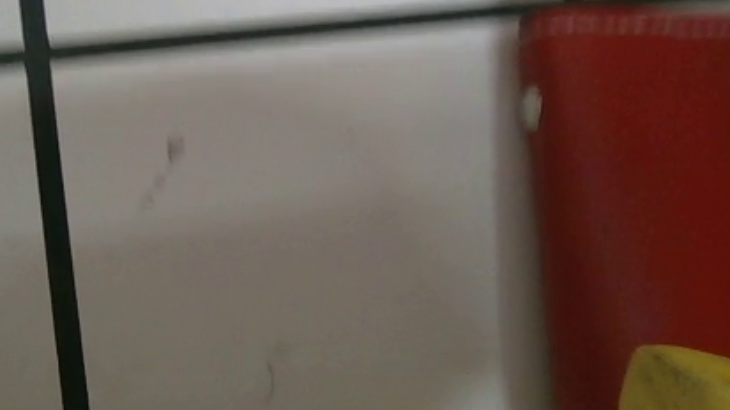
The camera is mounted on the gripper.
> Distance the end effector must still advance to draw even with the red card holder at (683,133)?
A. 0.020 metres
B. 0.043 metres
B
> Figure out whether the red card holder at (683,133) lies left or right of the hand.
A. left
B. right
B
